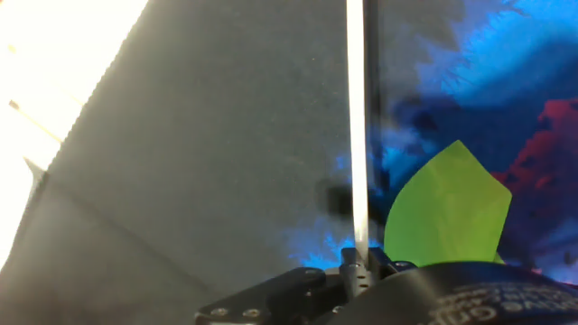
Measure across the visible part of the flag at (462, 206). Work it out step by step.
True size ≈ 10.0 cm
Edges: (397, 197), (507, 213)
Size in the image = sqrt((507 - 397)^2 + (213 - 197)^2) = 111 px
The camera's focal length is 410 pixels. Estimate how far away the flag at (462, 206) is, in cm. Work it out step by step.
Depth = focal length * true size / size in the image = 410 * 10.0 / 111 = 36.9 cm
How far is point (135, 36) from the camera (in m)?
0.376
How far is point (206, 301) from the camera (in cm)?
41.3
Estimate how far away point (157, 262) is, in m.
0.411
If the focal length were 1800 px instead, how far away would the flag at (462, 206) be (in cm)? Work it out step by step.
Depth = focal length * true size / size in the image = 1800 * 10.0 / 111 = 162.2 cm
